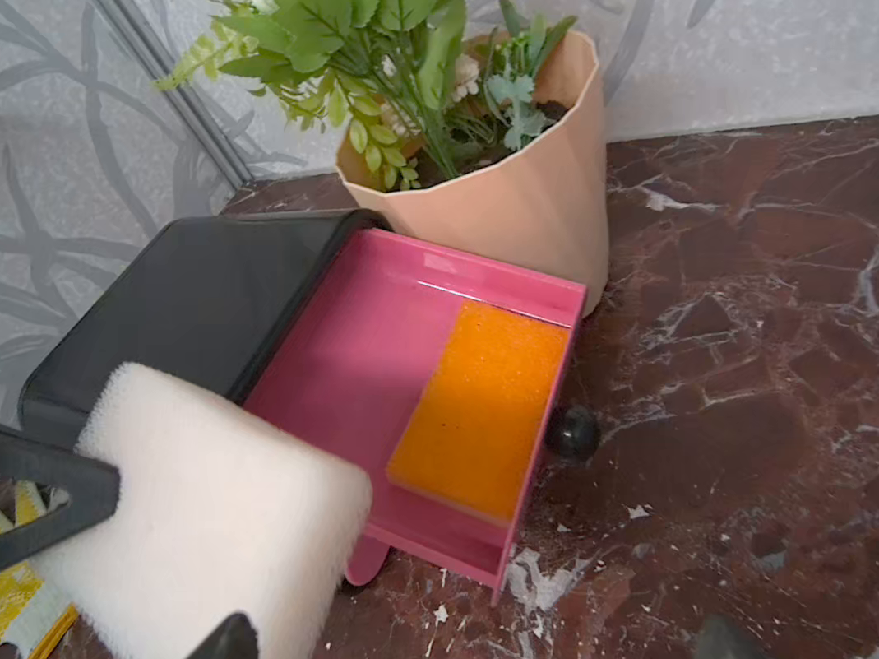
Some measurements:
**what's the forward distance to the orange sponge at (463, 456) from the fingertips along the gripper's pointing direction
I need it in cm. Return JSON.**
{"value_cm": 16.9}

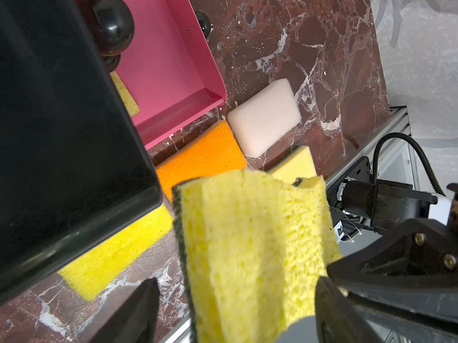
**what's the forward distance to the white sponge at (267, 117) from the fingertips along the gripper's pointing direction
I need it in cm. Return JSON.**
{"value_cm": 27.5}

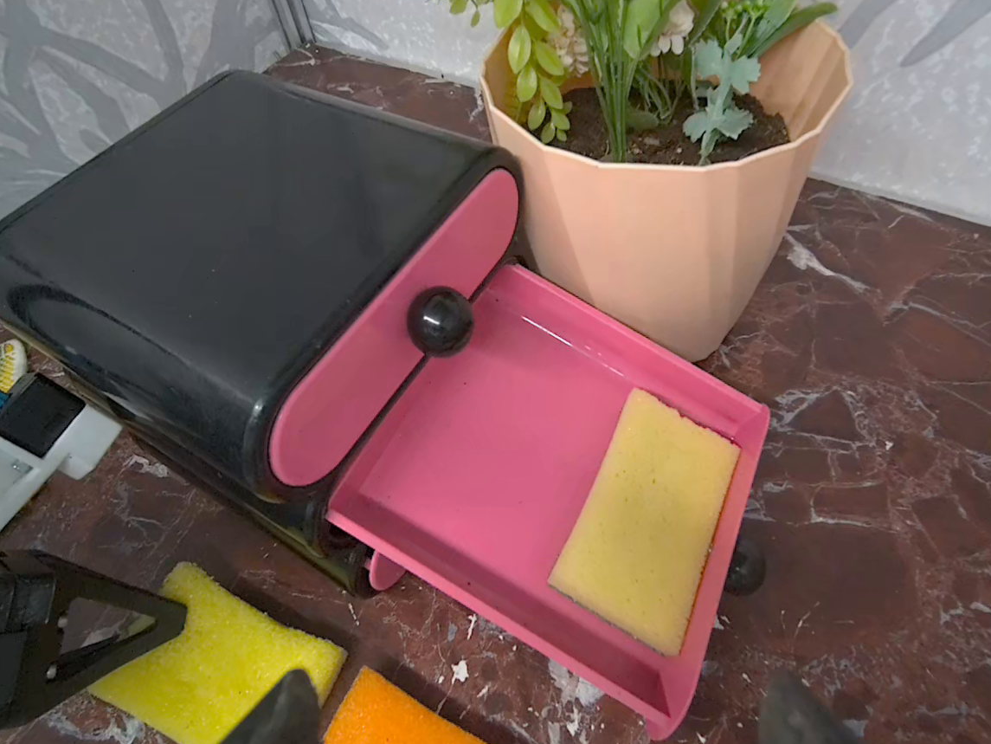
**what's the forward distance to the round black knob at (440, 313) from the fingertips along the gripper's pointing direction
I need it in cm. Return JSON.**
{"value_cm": 17.6}

